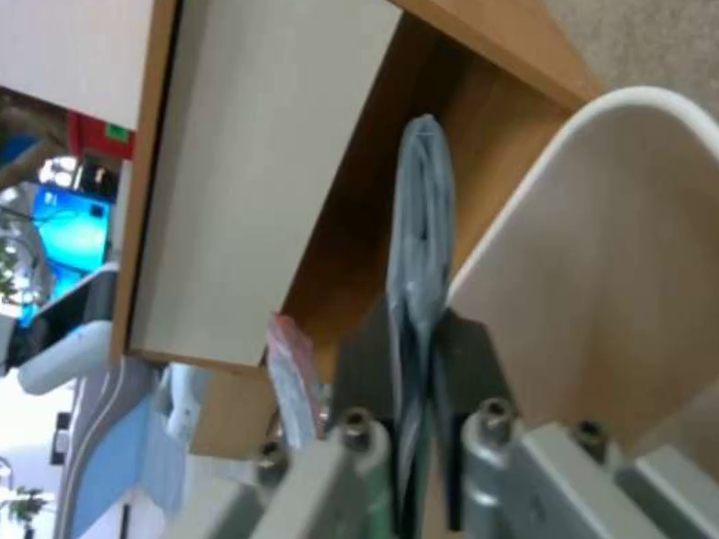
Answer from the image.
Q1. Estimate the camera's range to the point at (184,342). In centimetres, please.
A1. The camera is 50.4 cm from the point at (184,342).

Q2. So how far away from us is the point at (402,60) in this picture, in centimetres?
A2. Looks like 70.5 cm.

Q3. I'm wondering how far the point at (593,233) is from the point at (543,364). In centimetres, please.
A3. roughly 10.0 cm

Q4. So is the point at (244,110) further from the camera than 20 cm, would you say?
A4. Yes

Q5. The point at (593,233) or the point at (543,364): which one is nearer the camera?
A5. That would be the point at (593,233).

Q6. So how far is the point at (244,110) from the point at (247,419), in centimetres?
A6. I'd say 95.1 cm.

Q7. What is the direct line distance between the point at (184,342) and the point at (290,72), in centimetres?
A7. approx 27.2 cm

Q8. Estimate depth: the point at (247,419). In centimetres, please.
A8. Somewhere near 120.2 cm.

